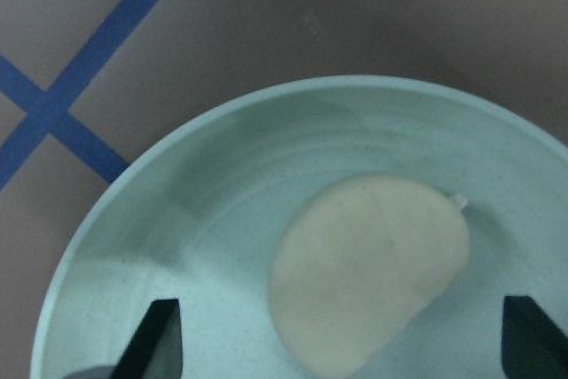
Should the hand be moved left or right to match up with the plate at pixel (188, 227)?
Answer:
Left, as far as I can tell.
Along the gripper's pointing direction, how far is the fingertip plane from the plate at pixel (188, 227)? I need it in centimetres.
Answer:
2.0 centimetres from the fingertips.
